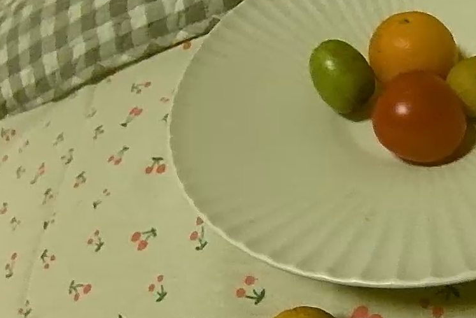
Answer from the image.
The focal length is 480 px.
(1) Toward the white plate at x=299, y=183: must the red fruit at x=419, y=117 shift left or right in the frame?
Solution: left
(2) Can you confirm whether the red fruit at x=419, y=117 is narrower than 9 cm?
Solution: Yes
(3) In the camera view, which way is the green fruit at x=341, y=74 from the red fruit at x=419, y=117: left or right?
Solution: left
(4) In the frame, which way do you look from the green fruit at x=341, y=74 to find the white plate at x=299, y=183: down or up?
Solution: down
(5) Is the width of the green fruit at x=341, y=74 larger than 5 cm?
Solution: No
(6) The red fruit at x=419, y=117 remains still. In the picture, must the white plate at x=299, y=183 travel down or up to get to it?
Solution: up
